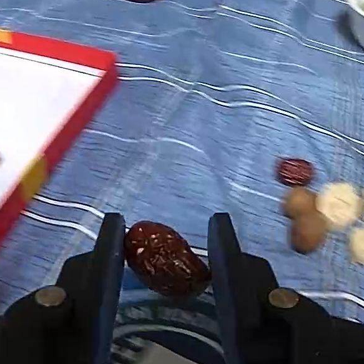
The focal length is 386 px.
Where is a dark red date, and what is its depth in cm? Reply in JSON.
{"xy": [166, 260], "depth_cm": 11.3}
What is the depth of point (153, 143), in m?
0.275
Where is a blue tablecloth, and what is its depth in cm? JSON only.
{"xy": [293, 92], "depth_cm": 32.1}
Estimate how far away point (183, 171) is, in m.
0.255
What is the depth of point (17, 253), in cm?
21.2
